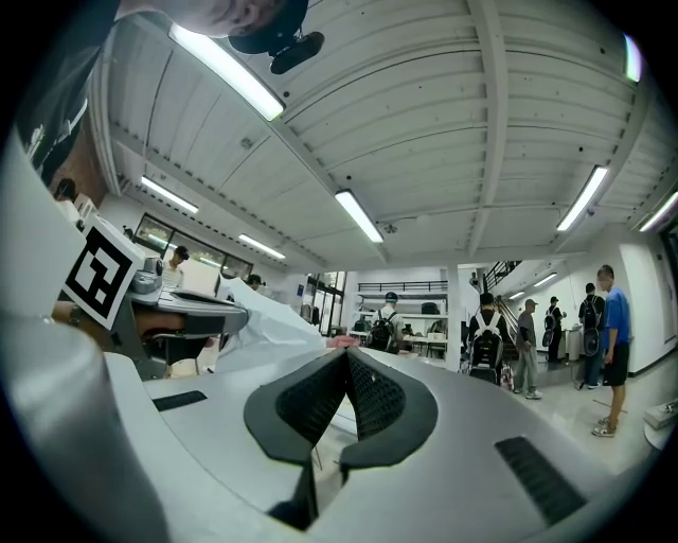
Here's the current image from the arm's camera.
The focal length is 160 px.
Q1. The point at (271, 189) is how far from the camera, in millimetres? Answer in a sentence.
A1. The point at (271, 189) is at a depth of 2165 millimetres.

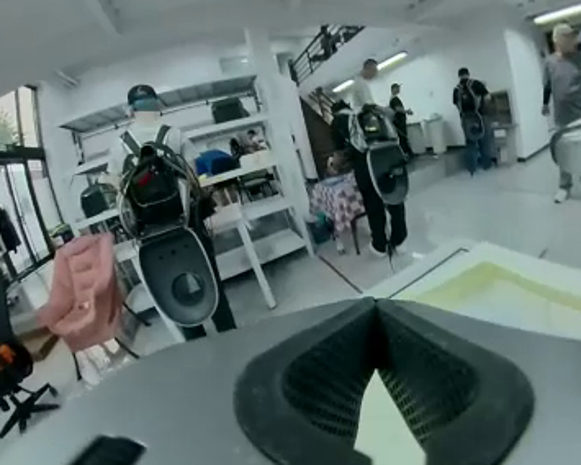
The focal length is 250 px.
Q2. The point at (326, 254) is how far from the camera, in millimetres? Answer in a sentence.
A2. The point at (326, 254) is at a depth of 2499 millimetres.

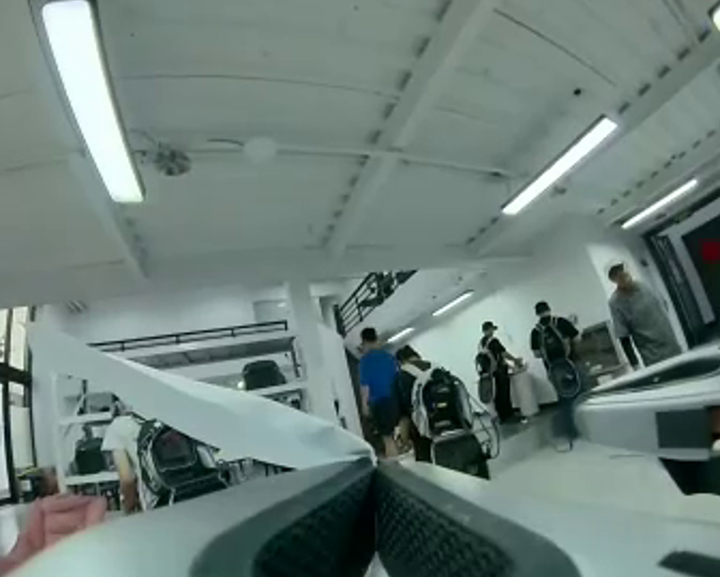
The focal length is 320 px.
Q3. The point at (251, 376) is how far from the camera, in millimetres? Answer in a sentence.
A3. The point at (251, 376) is at a depth of 2414 millimetres.

